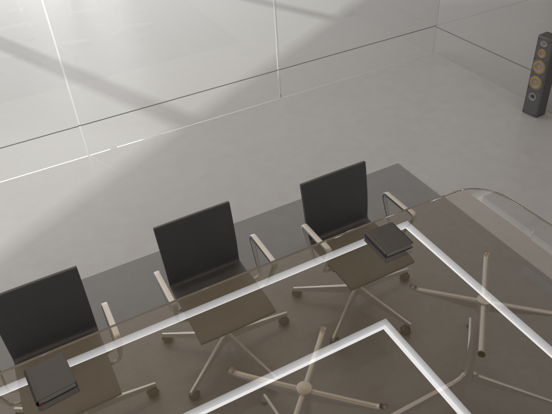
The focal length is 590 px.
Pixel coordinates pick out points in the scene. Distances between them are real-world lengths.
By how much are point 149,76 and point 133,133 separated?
1.76ft

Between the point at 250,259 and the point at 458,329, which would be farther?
the point at 250,259

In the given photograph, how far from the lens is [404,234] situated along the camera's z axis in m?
2.89

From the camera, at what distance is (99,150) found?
5.10 metres

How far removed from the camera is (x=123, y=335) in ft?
8.32

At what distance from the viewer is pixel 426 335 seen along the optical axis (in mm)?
2436

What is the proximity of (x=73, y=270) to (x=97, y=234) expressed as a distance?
1.50m

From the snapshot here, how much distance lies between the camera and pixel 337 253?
9.38ft

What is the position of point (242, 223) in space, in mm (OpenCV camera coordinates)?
(-243, 118, 4218)

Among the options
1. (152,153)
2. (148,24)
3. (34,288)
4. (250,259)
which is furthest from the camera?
(152,153)

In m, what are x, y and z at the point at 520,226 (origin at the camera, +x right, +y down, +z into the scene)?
(1.21, 0.10, 2.93)

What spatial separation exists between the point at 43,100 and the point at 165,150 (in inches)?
41.5

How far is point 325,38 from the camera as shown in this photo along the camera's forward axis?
18.3ft

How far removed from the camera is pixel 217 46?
5.10m

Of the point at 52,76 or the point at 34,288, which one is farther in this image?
the point at 52,76

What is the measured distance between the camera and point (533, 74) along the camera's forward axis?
496 centimetres

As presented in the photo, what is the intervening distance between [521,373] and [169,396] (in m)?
1.35

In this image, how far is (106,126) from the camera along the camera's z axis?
501 cm

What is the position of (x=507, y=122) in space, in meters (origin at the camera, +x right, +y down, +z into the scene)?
(2.00, -0.73, 5.09)

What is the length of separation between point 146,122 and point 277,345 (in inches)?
127

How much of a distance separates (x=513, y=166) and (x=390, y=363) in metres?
2.79

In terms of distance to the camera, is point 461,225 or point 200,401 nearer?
point 200,401

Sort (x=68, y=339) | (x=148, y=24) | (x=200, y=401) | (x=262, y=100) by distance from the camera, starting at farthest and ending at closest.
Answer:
(x=262, y=100), (x=148, y=24), (x=68, y=339), (x=200, y=401)
